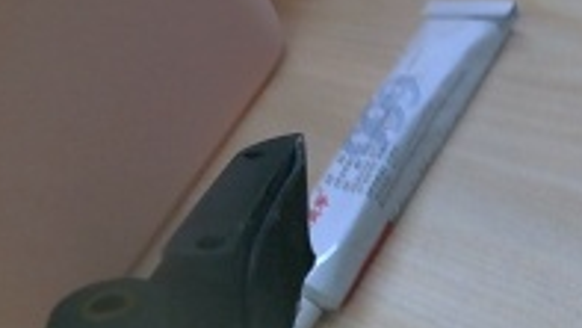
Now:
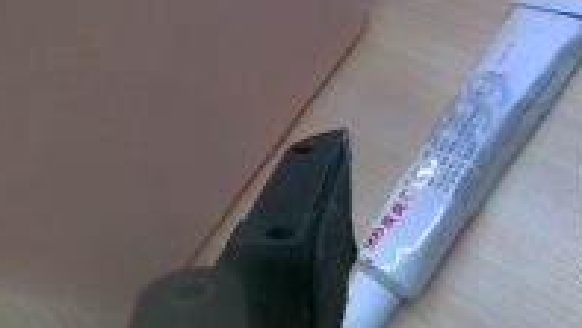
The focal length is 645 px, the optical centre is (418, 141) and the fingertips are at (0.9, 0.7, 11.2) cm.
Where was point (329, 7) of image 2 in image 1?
[241, 32]
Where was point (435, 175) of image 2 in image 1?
[349, 178]
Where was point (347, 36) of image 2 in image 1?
[263, 66]
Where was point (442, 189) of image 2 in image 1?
[356, 191]
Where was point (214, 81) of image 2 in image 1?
[116, 102]
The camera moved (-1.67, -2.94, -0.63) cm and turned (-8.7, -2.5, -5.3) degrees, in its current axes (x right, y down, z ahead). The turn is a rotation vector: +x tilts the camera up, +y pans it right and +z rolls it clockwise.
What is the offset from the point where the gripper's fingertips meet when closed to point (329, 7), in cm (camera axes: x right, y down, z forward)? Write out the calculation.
Same point in image 1: (241, 32)
Lens distortion: small
Without the rotation = (241, 32) rotated by (8.7, 2.5, 5.3) degrees = (280, -86)
Shift in y = -86 - 7 = -93 px
Pixels from centre = -86 - 141 = -227 px
Depth = (focal length * move down - pixels from centre * move ahead) / shift = (645 * (-2.94) - (-227) * (-0.63)) / (-93) = (-1896.3 - 143.01) / (-93) = -2039.31 / (-93) = 21.9 cm
Right of the camera = (x - centre x) * depth / focal length = (329 - 418) * 21.9 / 645 = -3.0 cm
Down from the camera = (y - centre y) * depth / focal length = (7 - 141) * 21.9 / 645 = -4.5 cm
Offset = (right, down, depth) - fingertips = (-3.0, -4.5, 21.9) - (0.9, 0.7, 11.2) = (-3.9, -5.2, 10.7) cm
Between the fingers? no
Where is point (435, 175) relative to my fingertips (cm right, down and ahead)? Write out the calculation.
Same point in image 1: (349, 178)
Lens distortion: small
Without the rotation = (349, 178) rotated by (8.7, 2.5, 5.3) degrees = (379, 75)
Shift in y = 75 - 175 = -100 px
Pixels from centre = 75 - 141 = -66 px
Depth = (focal length * move down - pixels from centre * move ahead) / shift = (645 * (-2.94) - (-66) * (-0.63)) / (-100) = (-1896.3 - 41.58) / (-100) = -1937.88 / (-100) = 19.4 cm
Right of the camera = (x - centre x) * depth / focal length = (435 - 418) * 19.4 / 645 = 0.5 cm
Down from the camera = (y - centre y) * depth / focal length = (175 - 141) * 19.4 / 645 = 1.0 cm
Offset = (right, down, depth) - fingertips = (0.5, 1.0, 19.4) - (0.9, 0.7, 11.2) = (-0.4, 0.3, 8.2) cm
Between the fingers? no
